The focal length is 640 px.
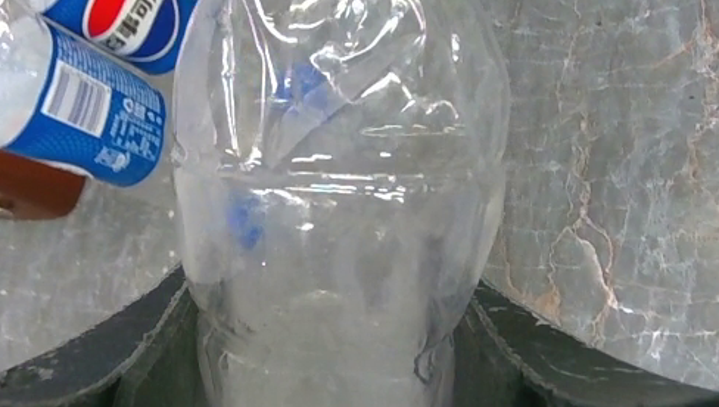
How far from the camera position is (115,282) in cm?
40.9

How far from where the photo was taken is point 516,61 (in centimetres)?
33.1

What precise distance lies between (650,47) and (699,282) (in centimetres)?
11.2

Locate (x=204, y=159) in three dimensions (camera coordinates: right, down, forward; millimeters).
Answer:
(-22, -6, 88)

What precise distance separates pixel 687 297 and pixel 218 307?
24.2 centimetres

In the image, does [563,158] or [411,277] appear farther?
[563,158]

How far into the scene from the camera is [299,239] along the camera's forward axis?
8.5cm

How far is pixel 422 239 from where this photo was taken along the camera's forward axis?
88mm

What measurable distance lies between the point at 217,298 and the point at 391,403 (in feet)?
0.096

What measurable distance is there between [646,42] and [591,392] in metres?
0.283

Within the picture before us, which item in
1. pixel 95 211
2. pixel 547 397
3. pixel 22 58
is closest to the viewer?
pixel 547 397

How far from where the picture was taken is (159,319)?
3.74 inches

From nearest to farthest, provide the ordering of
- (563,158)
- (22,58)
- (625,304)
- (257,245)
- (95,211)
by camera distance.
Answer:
(257,245), (22,58), (625,304), (563,158), (95,211)

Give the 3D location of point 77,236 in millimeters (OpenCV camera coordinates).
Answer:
(-196, 23, 434)

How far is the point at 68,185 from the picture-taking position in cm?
43.3

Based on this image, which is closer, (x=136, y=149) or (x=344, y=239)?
(x=344, y=239)

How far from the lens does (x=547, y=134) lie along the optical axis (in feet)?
1.035

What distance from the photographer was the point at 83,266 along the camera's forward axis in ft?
1.393

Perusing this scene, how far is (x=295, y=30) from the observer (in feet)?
0.280

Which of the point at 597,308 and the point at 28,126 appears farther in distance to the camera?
the point at 597,308

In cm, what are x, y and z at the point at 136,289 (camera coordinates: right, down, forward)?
(-14.1, 5.4, 40.0)

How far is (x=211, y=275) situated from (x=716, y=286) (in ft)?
0.814

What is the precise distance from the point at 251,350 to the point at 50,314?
1.278 ft
